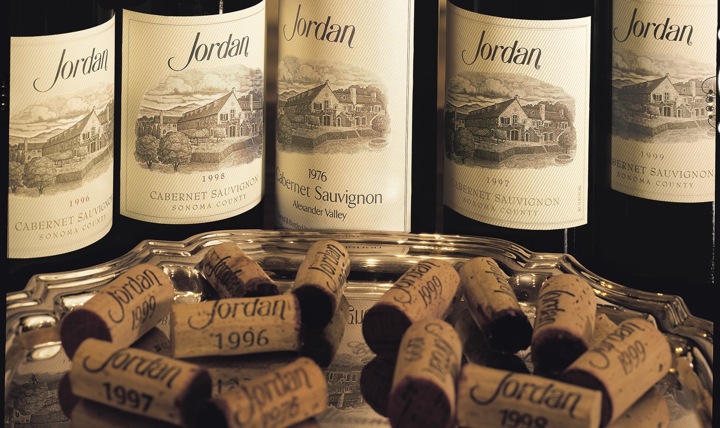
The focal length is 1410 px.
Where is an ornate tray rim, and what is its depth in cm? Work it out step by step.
Position in the image: (438, 245)
Edge pixels: (10, 295), (711, 326)
Size in the image = √((711 − 10)² + (326 − 295)²) = 702 px
True size ≈ 28.8 cm
Distance from the camera = focal length × true size ÷ size in the image = 1410 × 28.8 ÷ 702 = 57.8 cm
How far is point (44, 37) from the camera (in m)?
0.566
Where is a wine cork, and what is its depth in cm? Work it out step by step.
Position in the image: (139, 382)
Edge pixels: (73, 364), (207, 398)
Size in the image = √((207 − 73)² + (398 − 364)²) = 138 px
True size ≈ 4.7 cm
Distance from the camera = focal length × true size ÷ size in the image = 1410 × 4.7 ÷ 138 = 48.0 cm
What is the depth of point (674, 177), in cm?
60.5
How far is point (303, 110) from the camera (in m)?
0.605
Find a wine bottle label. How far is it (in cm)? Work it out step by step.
Position in the image: (61, 140)
Edge pixels: (50, 255), (70, 32)
Size in the image = √((70 − 50)² + (255 − 32)²) = 224 px
True size ≈ 9.1 cm
Distance from the camera = focal length × true size ÷ size in the image = 1410 × 9.1 ÷ 224 = 57.3 cm
